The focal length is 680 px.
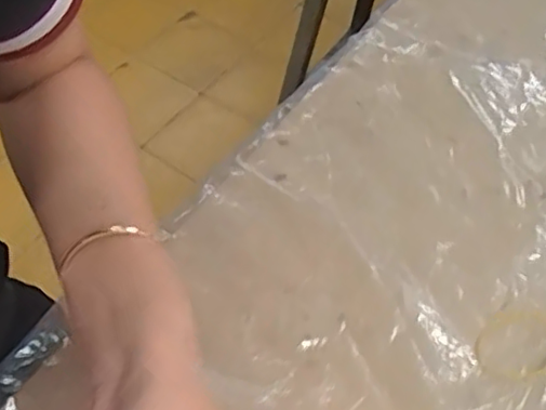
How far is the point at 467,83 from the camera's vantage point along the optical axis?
0.474m

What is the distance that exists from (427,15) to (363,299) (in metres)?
0.262

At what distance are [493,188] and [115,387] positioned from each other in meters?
0.278

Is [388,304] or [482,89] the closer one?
[388,304]

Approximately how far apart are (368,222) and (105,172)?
0.535ft

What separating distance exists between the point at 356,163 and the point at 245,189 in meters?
0.076

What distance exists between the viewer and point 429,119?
46.2 centimetres

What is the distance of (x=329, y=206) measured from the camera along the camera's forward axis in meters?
0.416

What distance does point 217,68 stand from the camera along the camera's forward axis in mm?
1515

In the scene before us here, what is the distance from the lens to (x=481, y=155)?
0.446m

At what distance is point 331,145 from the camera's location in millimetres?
452

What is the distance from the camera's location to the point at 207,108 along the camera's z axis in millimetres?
1393

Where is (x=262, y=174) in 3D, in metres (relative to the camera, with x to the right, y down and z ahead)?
(-0.007, -0.019, 0.429)

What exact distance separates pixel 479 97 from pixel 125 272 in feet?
0.960

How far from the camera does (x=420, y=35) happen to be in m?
0.506

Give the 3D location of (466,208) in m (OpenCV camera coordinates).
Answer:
(0.121, 0.002, 0.424)

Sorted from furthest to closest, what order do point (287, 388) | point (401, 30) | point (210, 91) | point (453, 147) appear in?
1. point (210, 91)
2. point (401, 30)
3. point (453, 147)
4. point (287, 388)

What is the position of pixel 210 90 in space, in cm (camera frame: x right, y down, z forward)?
(-13.9, -25.4, 149.8)

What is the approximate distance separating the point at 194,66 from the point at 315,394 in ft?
4.180

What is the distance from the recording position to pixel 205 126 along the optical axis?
4.486 ft

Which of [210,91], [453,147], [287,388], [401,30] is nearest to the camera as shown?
[287,388]

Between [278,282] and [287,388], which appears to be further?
[278,282]

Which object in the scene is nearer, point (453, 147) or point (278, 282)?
point (278, 282)
